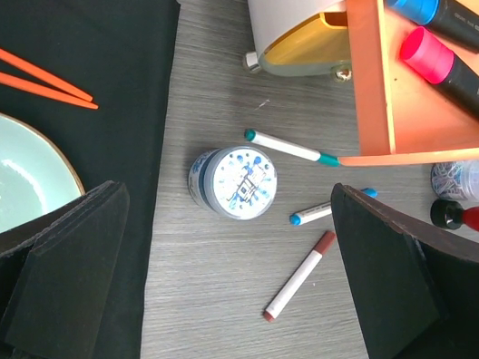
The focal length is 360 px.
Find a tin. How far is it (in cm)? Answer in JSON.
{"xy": [234, 182], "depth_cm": 30.4}
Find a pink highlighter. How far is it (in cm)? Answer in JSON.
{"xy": [453, 75], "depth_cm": 24.0}
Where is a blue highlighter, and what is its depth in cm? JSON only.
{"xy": [440, 11], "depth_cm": 23.6}
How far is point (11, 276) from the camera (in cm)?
7.3
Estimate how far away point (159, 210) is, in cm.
34.6
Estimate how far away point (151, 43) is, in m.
0.343
